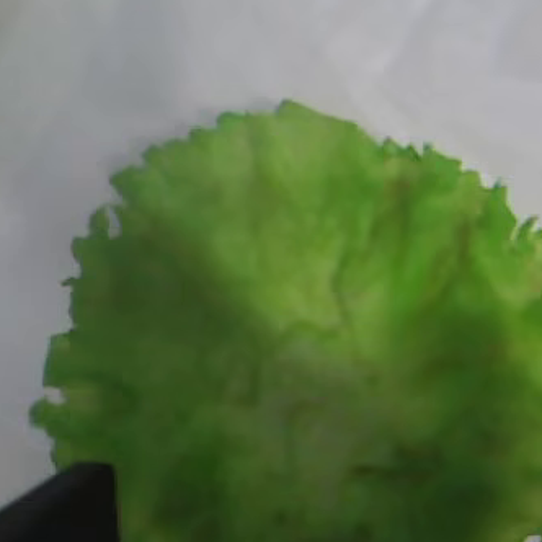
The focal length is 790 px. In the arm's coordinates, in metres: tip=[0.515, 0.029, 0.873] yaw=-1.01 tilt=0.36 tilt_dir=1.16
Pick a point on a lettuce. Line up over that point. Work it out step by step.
Lettuce: pixel (324, 361)
Where the gripper would land: (424, 454)
Offset right in the picture ≈ -0.022 m
Offset up in the picture ≈ 0.018 m
Picture right, in the arm's axes = (cos(yaw), sin(yaw)) = (cos(-1.01), sin(-1.01)) = (0.532, -0.847)
Picture up, in the arm's axes = (-sin(yaw), cos(yaw)) = (0.847, 0.532)
Move = offset right · picture right + offset up · picture up = -0.022 · (0.532, -0.847) + 0.018 · (0.847, 0.532) = (0.004, 0.028) m
Goal = tip + move = (0.515, 0.029) + (0.004, 0.028) = (0.519, 0.057) m
Length of the move = √(0.004² + 0.028²) = 0.028 m
Lined up before moving (within 0.02 m)? 0.028 ≥ 0.02, so no
